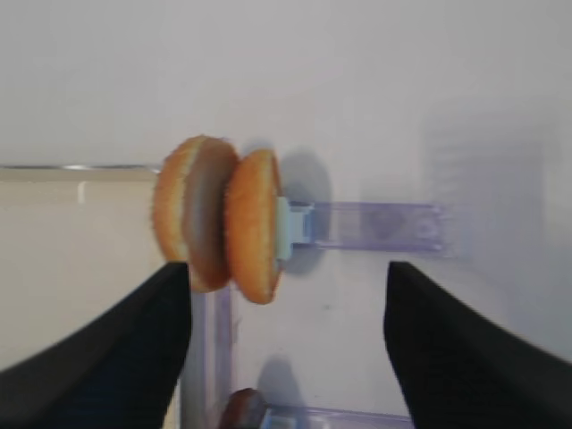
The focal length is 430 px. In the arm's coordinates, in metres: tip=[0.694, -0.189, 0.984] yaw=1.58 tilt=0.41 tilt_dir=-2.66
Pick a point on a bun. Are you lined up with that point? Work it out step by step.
Bun: pixel (253, 191)
Spot straight below the gripper: (338, 233)
Error right in the picture: about -0.038 m
Error up in the picture: about 0.028 m
Picture right, in the arm's axes = (cos(yaw), sin(yaw)) = (cos(1.58), sin(1.58)) = (-0.009, 1.000)
Picture up, in the arm's axes = (-sin(yaw), cos(yaw)) = (-1.000, -0.009)
Move = error right * picture right + error up * picture up = -0.038 * (-0.009, 1.000) + 0.028 * (-1.000, -0.009) = (-0.028, -0.038) m
New position = tip + move = (0.694, -0.189) + (-0.028, -0.038) = (0.666, -0.227) m
Length of the move = sqrt((-0.028)^2 + (-0.038)^2) = 0.047 m
Lined up (within 0.02 m)? 0.047 >= 0.02, so no
